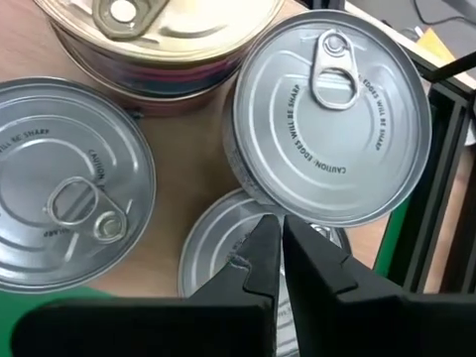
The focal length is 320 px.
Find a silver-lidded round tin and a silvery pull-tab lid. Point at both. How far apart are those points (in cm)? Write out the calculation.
Silver-lidded round tin: pixel (50, 181), depth ≈ 12.9 cm
Silvery pull-tab lid: pixel (333, 59), depth ≈ 12.7 cm
Gap in the image plane ≈ 12.3 cm
Depth gap = 12.9 - 12.7 = 0.2 cm
Total distance = sqrt(gap in the image plane^2 + depth gap^2) = sqrt(12.3^2 + 0.2^2) = 12.3 cm
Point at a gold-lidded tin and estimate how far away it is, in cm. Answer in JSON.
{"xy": [162, 46], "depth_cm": 9.3}
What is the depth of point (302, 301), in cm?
8.2
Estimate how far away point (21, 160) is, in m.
0.127
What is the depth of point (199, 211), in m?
0.174
